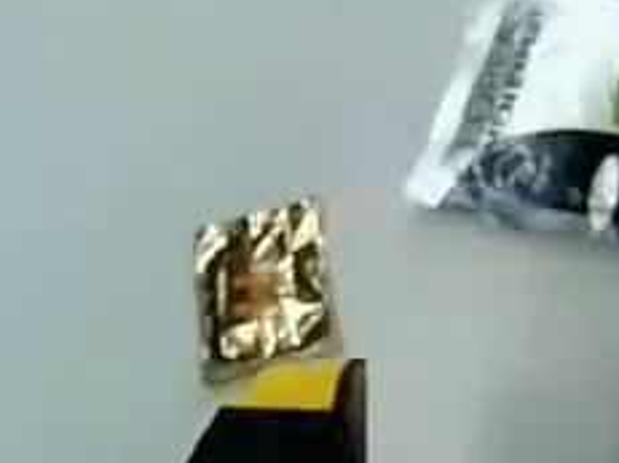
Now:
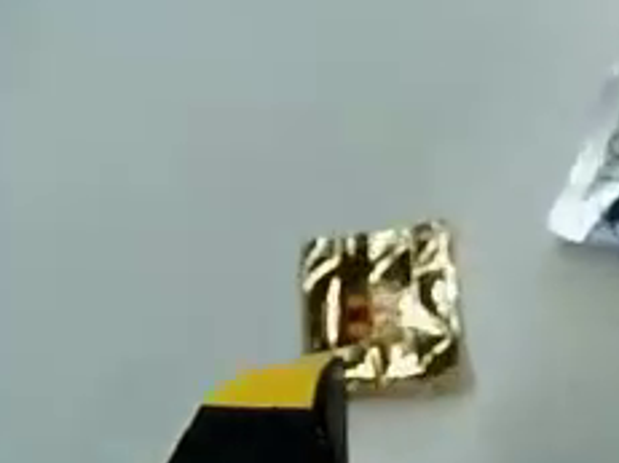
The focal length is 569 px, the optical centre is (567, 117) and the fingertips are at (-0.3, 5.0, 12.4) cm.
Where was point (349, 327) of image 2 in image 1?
[235, 307]
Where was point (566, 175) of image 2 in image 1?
[424, 142]
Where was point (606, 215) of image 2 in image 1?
[462, 179]
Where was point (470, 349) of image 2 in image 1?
[339, 318]
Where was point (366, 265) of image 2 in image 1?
[248, 246]
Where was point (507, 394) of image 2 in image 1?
[376, 362]
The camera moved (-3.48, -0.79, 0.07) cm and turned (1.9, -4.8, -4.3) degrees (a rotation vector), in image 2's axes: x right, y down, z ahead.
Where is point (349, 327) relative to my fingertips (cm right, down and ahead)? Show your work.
Same point in image 1: (235, 307)
Lens distortion: too large to triangulate
Depth by eye ≈ 18.2 cm
Right of the camera ≈ -7.8 cm
Down from the camera ≈ 7.5 cm
From the fingertips = (right, down, depth) − fingertips = (-7.8, 7.5, 18.2) − (-0.3, 5.0, 12.4) = (-7.5, 2.5, 5.8) cm
Between the fingers? no
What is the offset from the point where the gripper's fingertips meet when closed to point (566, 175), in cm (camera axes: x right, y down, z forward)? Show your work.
Same point in image 1: (424, 142)
Lens distortion: small
Without the rotation = (424, 142) rotated by (-1.9, 4.8, 4.3) degrees = (471, 151)
Disparity in x = 471 − 566 = -95 px
Pixels from centre = 471 − 567 = -96 px
Depth = (focal length × move right − pixels from centre × move ahead) / disparity = (569 × (-3.48) − (-96) × 0.07) / (-95) = (-1980.12 − (-6.72)) / (-95) = -1973.4 / (-95) = 20.8 cm
Right of the camera = (x − centre x) × depth / focal length = (566 − 567) × 20.8 / 569 = 0.0 cm
Down from the camera = (y − centre y) × depth / focal length = (175 − 117) × 20.8 / 569 = 2.1 cm
From the fingertips = (right, down, depth) − fingertips = (0.0, 2.1, 20.8) − (-0.3, 5.0, 12.4) = (0.3, -2.9, 8.4) cm
Between the fingers? no
